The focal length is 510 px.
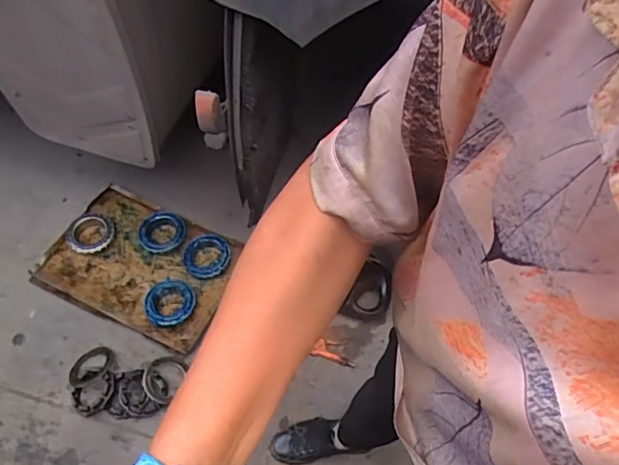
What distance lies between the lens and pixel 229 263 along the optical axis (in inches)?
59.17

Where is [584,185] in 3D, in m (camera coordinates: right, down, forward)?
(0.101, -0.017, 0.187)

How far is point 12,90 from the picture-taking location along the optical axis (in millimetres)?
1217

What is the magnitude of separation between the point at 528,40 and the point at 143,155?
3.779 feet

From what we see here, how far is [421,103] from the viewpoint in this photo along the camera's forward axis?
10.63 inches

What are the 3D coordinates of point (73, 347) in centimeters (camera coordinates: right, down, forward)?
(-63.9, 31.1, 138.2)

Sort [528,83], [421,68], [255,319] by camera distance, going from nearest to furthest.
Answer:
1. [528,83]
2. [421,68]
3. [255,319]

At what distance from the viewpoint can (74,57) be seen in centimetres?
102.4

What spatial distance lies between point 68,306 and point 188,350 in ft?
1.226

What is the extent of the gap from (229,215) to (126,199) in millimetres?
352

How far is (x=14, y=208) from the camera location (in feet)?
5.421

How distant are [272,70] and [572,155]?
943 millimetres

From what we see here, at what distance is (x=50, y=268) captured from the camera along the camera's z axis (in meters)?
1.532

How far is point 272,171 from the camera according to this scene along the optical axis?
55.74 inches

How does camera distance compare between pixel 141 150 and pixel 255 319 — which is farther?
pixel 141 150

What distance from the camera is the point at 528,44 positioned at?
20.1 centimetres

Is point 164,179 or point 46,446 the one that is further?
point 164,179

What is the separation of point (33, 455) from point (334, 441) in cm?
74.4

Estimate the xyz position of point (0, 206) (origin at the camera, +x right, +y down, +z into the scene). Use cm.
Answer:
(-99.5, -8.4, 164.5)

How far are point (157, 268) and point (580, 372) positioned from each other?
144.6cm

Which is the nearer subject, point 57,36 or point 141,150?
point 57,36

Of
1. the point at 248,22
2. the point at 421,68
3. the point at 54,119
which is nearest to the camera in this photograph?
the point at 421,68

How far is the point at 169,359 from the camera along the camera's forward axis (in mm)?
1358
